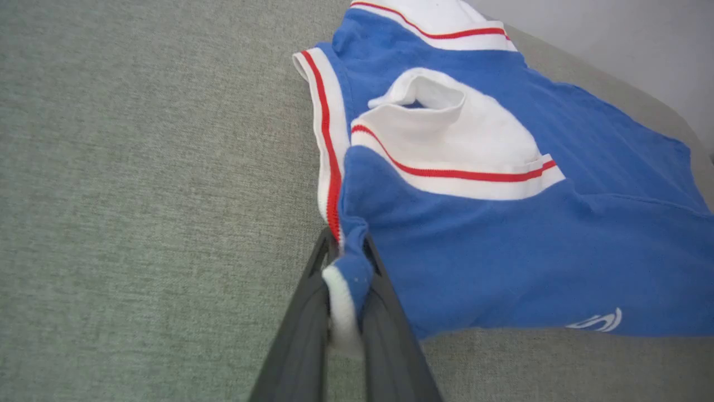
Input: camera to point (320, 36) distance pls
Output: 20.0cm
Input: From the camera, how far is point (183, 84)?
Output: 15.1cm
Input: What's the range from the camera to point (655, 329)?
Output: 18.2cm
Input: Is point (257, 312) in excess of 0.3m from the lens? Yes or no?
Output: no
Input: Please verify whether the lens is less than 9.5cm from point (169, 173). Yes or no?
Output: no
